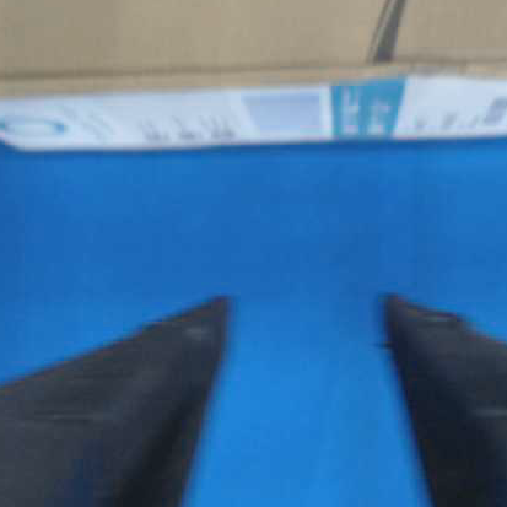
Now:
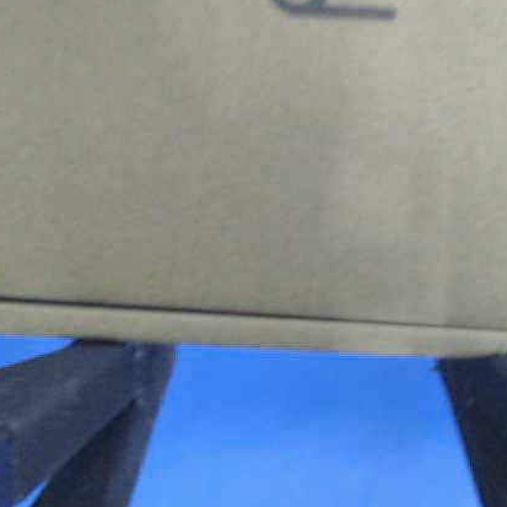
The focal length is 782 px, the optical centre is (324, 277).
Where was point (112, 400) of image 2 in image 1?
on the gripper
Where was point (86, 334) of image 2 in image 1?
moved
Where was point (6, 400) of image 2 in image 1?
on the gripper
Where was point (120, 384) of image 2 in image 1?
on the gripper
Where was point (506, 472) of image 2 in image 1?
on the gripper
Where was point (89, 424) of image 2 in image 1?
on the gripper
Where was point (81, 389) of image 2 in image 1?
on the gripper
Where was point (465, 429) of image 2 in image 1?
on the gripper
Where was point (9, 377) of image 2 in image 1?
on the gripper
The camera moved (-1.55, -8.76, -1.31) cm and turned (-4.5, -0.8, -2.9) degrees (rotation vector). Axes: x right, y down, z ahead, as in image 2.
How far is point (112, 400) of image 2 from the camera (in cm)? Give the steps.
Same point in image 1: it moves with the camera, so can't triangulate
Depth by eye ≈ 13.1 cm
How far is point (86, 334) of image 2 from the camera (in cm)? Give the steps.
Same point in image 1: it moved, so can't triangulate
Depth by eye ≈ 13.1 cm
